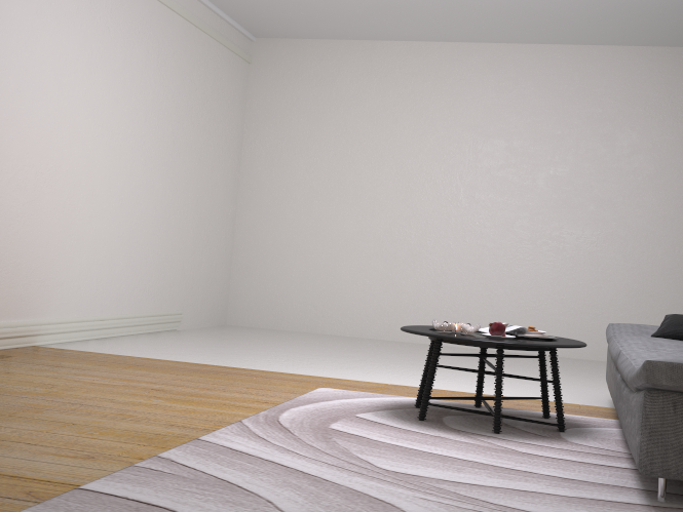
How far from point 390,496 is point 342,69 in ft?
24.5

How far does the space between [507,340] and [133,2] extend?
472 cm

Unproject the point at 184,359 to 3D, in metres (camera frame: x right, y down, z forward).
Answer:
(-1.10, 0.73, 6.47)

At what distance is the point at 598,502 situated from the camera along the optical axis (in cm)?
306

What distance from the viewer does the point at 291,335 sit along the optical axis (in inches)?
369

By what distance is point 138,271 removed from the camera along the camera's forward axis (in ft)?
26.1

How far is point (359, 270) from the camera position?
9.74 m

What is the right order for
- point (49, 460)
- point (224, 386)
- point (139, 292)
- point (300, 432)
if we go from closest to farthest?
point (49, 460) < point (300, 432) < point (224, 386) < point (139, 292)

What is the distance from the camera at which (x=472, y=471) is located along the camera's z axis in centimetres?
340

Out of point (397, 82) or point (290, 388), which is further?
point (397, 82)

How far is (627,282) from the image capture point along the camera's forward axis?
9063 mm

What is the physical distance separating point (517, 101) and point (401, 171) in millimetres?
1424

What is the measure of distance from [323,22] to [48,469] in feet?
22.8

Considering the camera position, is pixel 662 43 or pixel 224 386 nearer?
pixel 224 386

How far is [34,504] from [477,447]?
191 cm

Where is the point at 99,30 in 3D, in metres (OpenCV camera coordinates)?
(-1.87, -1.74, 6.98)

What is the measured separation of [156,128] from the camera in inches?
317

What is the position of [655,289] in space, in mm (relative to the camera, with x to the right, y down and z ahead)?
(3126, 337, 8989)

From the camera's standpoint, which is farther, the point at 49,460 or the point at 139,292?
the point at 139,292

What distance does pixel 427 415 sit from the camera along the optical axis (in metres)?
4.65

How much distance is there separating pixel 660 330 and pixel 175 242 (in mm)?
4837

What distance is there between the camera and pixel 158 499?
107 inches

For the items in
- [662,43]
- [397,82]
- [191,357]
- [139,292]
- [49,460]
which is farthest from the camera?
[397,82]
